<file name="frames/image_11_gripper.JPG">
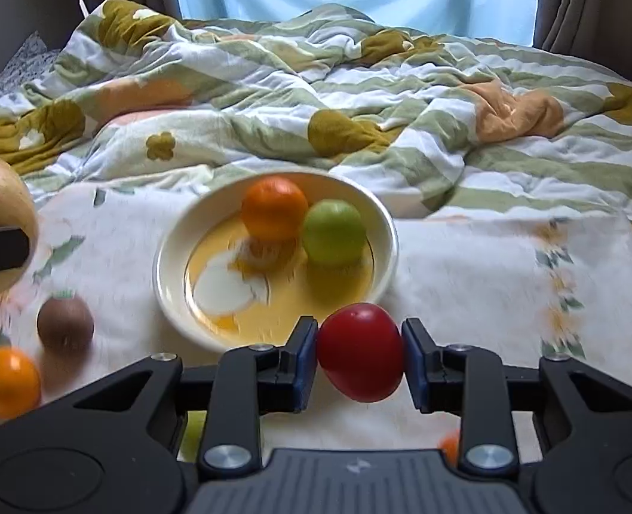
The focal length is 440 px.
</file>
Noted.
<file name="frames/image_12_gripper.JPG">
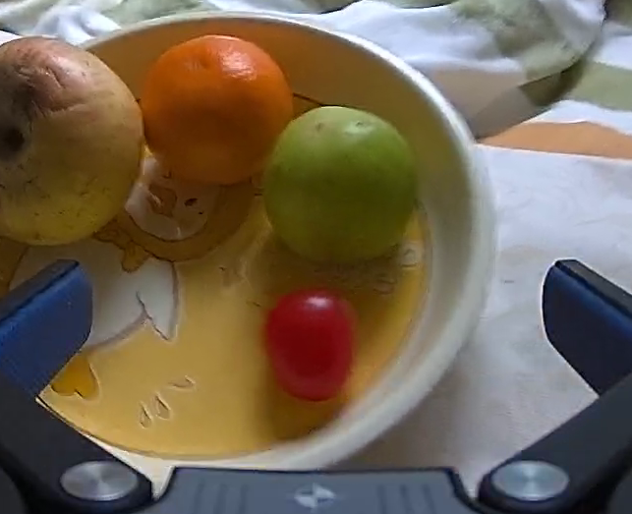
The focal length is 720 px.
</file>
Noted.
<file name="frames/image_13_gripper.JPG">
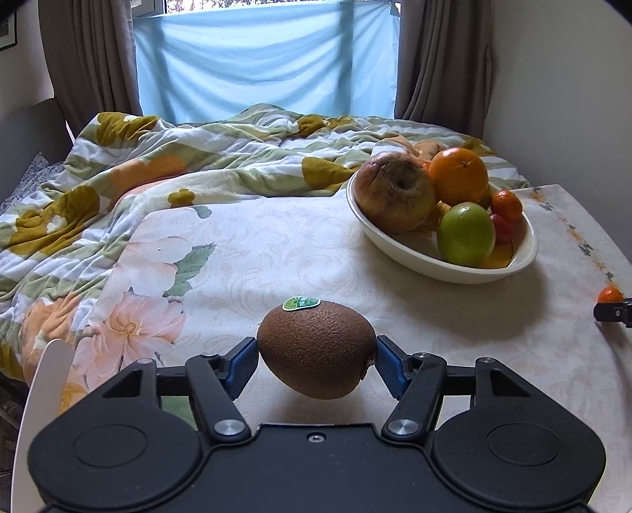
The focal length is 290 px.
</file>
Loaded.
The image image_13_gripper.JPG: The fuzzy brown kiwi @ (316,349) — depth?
Approximately 4.8 inches.
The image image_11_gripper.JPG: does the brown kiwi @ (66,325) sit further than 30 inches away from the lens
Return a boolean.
false
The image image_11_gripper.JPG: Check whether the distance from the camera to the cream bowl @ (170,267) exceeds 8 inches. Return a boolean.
true
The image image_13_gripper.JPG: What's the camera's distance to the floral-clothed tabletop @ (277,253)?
About 10.0 inches.
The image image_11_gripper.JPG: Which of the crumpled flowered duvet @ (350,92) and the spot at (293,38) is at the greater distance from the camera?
The spot at (293,38), I'd say.
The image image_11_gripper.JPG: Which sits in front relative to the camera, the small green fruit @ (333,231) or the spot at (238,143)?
The small green fruit @ (333,231) is the nearer one.
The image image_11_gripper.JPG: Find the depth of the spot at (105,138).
I'd estimate 33.7 inches.
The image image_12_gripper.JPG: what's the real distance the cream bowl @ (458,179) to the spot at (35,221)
I get 5.5 inches.
